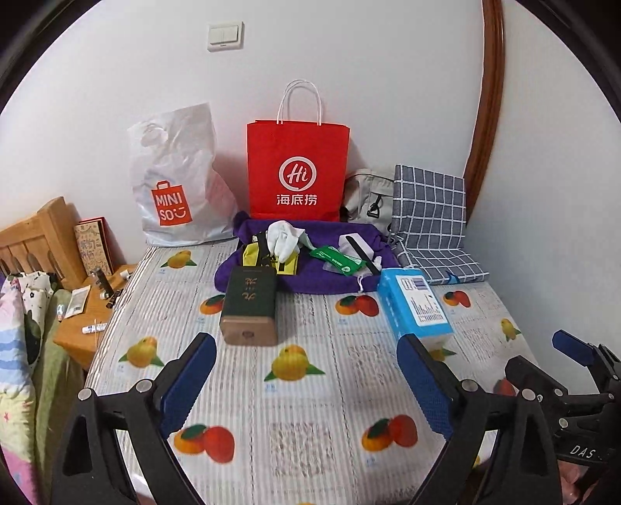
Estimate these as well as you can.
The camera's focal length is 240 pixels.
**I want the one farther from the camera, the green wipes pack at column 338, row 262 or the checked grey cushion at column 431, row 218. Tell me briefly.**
the checked grey cushion

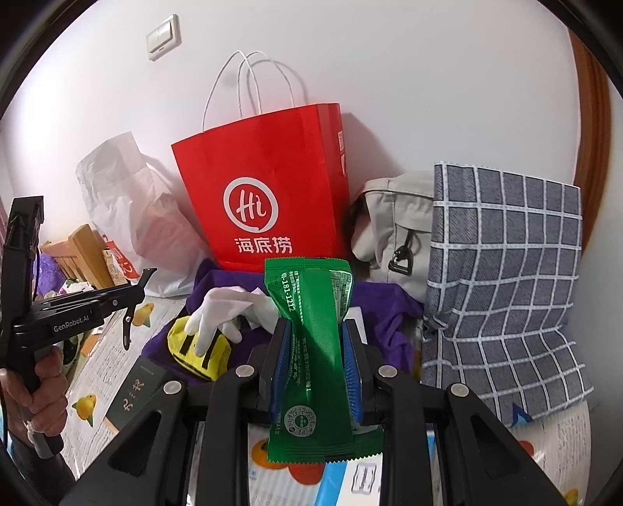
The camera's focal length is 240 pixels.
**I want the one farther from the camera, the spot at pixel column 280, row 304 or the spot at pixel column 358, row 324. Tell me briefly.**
the spot at pixel column 358, row 324

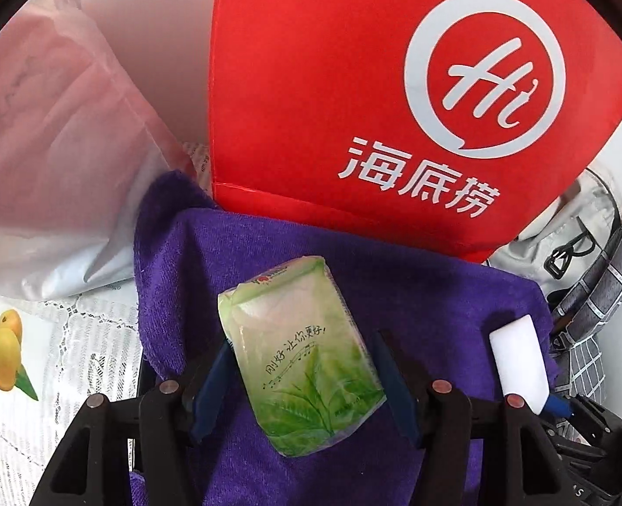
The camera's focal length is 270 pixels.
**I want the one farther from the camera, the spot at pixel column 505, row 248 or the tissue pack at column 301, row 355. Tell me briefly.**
the spot at pixel column 505, row 248

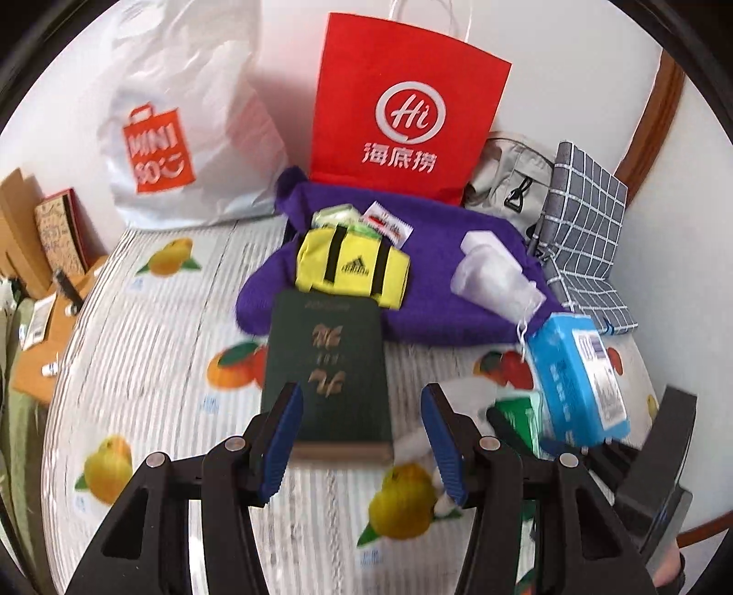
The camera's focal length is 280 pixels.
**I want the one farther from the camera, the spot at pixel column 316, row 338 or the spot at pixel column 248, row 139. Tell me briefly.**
the spot at pixel column 248, row 139

